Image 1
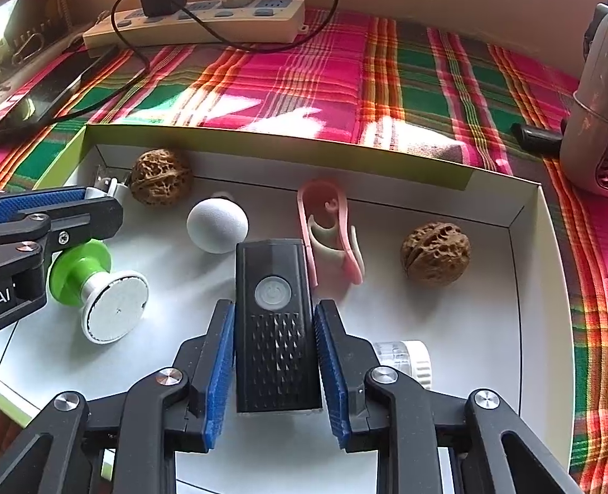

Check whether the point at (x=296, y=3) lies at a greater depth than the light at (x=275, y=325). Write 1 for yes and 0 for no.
1
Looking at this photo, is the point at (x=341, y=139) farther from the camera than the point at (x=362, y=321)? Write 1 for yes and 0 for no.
1
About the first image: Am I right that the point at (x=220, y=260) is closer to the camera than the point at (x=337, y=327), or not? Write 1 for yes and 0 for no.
0
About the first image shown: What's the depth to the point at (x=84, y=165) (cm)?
16.1 cm
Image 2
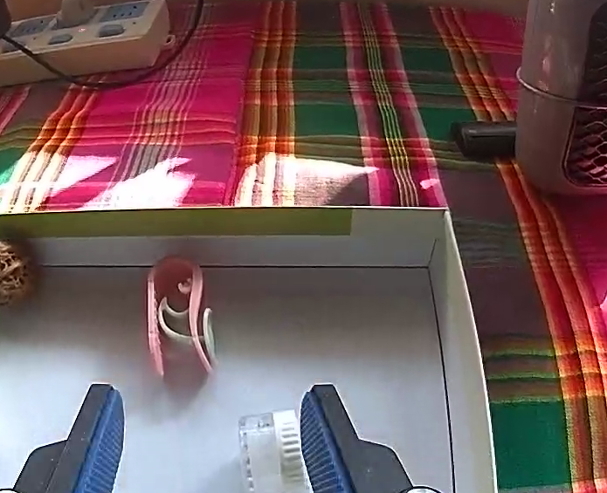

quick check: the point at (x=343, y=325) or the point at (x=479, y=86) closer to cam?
The point at (x=343, y=325)
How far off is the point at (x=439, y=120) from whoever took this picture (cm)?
31.1 cm
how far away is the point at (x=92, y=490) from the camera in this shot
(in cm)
8.2 cm
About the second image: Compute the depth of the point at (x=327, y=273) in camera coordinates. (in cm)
22.6 cm
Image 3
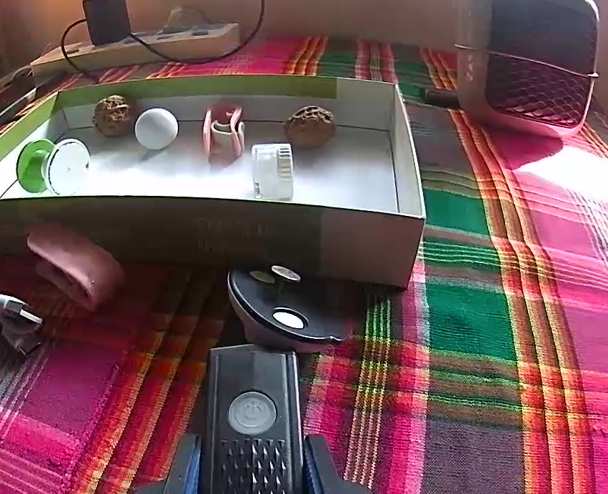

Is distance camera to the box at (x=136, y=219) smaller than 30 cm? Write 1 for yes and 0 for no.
1
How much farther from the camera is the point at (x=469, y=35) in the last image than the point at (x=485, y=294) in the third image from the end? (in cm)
14.1 cm
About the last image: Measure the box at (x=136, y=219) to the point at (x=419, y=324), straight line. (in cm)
11.8 cm
